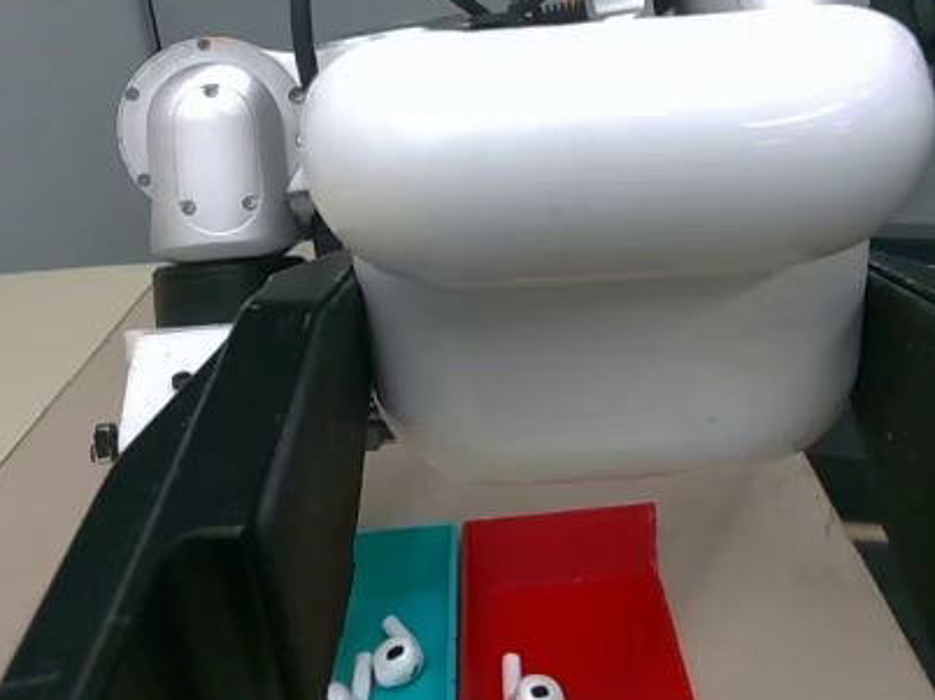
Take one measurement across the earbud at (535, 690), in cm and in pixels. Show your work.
Actual size ≈ 1.9 cm
Opposite edges: (503, 690), (561, 690)
Apparent size = 561 - 503 = 58 px
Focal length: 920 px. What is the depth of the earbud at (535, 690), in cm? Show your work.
Distance = focal length * actual size / apparent size = 920 * 1.9 / 58 = 30.1 cm
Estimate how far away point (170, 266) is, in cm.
29.2
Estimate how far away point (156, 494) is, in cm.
6.4
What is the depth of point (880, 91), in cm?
7.0
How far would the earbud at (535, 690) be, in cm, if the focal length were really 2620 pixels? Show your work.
Distance = focal length * actual size / apparent size = 2620 * 1.9 / 58 = 85.8 cm
